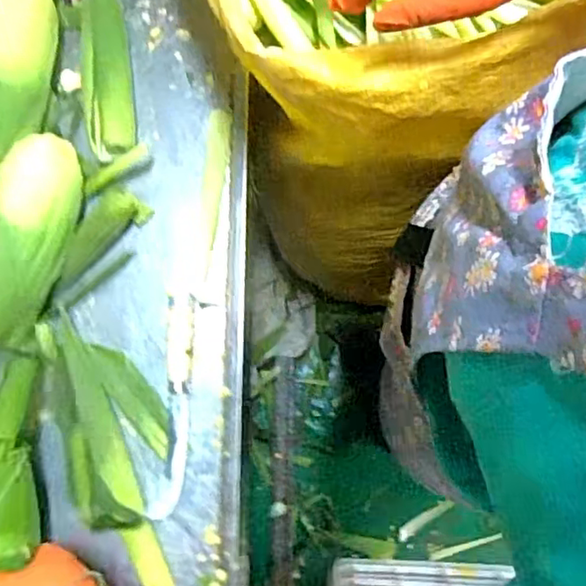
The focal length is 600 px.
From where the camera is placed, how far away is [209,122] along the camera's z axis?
0.646 m

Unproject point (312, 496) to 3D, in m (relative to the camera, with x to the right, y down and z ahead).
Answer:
(0.044, 0.436, 1.300)

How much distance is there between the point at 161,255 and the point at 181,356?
10.8cm

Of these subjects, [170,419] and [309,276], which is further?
[309,276]

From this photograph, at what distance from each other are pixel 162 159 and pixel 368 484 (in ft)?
3.102

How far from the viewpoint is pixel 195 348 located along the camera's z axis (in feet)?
1.888

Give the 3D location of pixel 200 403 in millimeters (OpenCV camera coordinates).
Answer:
(-85, 103, 572)

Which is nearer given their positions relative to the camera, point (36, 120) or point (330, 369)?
point (36, 120)

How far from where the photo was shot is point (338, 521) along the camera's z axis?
130.4cm

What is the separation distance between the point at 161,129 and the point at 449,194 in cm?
31.3

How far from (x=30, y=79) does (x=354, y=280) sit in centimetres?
82.7

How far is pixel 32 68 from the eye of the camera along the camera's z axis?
0.619 metres

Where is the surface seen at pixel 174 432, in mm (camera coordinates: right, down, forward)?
(-109, 130, 572)

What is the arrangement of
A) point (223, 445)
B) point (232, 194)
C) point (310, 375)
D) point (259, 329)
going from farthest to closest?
point (310, 375) → point (259, 329) → point (232, 194) → point (223, 445)

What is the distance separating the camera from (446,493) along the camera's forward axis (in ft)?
4.280

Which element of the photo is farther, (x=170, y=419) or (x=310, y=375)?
(x=310, y=375)

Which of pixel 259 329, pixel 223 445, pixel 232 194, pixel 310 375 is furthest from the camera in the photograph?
pixel 310 375

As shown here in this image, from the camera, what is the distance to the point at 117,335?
0.600m

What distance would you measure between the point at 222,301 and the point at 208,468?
0.516 feet

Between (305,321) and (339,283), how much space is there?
11.4 cm

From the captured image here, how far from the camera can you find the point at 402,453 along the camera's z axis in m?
1.337

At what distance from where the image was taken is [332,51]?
2.111 ft

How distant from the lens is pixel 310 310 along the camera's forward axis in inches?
50.69
